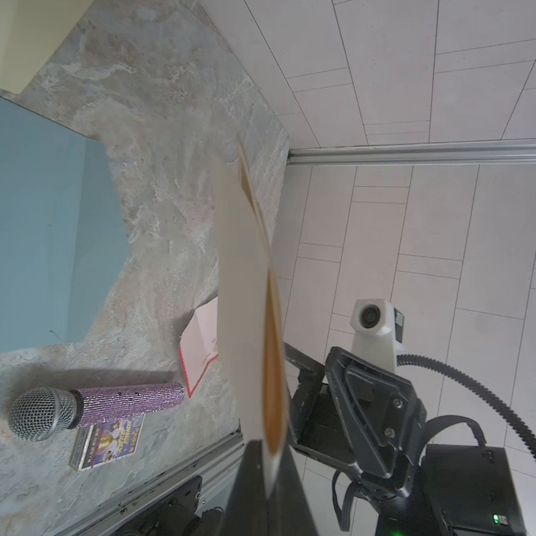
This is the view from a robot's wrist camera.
Compared with the jaws, the light blue envelope is off to the left.
Ignoring sideways offset, the light blue envelope is ahead of the fingertips along the gripper's pointing direction by 22 cm.
